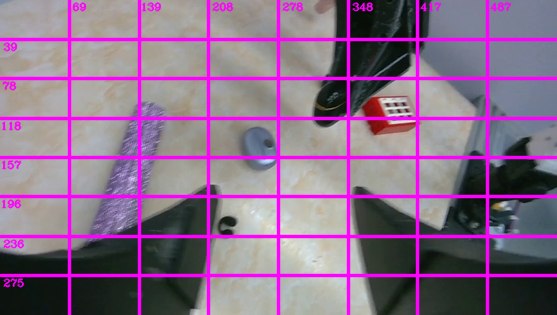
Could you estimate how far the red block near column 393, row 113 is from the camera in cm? about 52.1 centimetres
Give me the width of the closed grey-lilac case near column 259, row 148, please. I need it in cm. about 4.9 centimetres
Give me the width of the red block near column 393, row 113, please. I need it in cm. about 7.0 centimetres
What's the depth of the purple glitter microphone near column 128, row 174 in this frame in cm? about 30.3 centimetres
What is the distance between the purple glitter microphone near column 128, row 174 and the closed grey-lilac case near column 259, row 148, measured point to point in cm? about 16.4 centimetres
